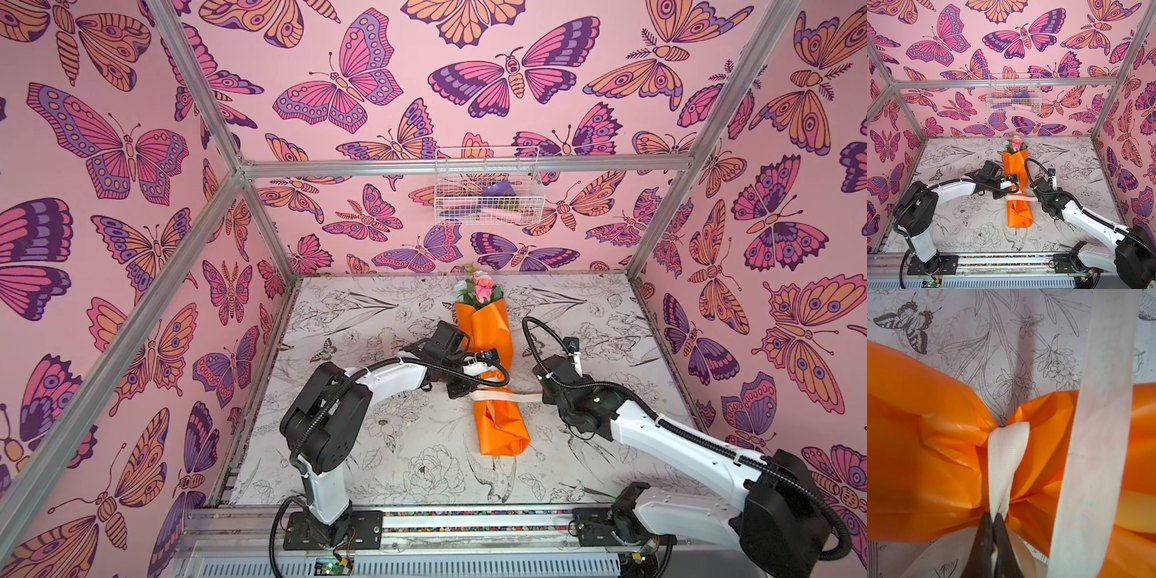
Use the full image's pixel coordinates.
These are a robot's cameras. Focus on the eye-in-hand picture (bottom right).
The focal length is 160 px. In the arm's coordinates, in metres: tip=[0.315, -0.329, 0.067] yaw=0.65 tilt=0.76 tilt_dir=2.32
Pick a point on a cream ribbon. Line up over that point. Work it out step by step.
Cream ribbon: at (1006, 459)
Where the gripper would land: (996, 508)
Offset right in the picture: about 0.010 m
Offset up in the picture: about 0.034 m
Picture right, in the arm's axes = (cos(yaw), sin(yaw)) = (cos(0.65), sin(0.65)) = (0.796, 0.605)
Picture up, in the arm's axes = (-sin(yaw), cos(yaw)) = (-0.605, 0.796)
Move = offset right * picture right + offset up * picture up = 0.010 * (0.796, 0.605) + 0.034 * (-0.605, 0.796) = (-0.013, 0.033) m
Goal = tip + move = (0.315, -0.329) + (-0.013, 0.033) = (0.302, -0.296) m
Length of the move = sqrt((-0.013)^2 + 0.033^2) = 0.035 m
Already lined up (within 0.02 m)? 0.035 >= 0.02, so no
